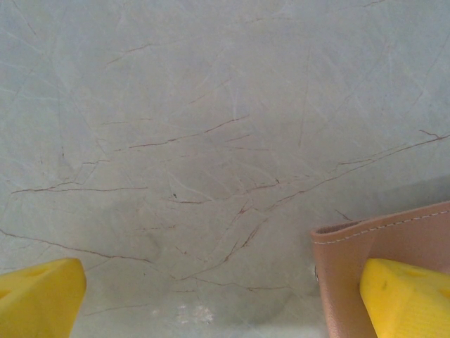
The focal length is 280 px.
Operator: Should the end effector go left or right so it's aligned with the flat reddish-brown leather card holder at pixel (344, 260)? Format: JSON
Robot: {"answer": "right"}
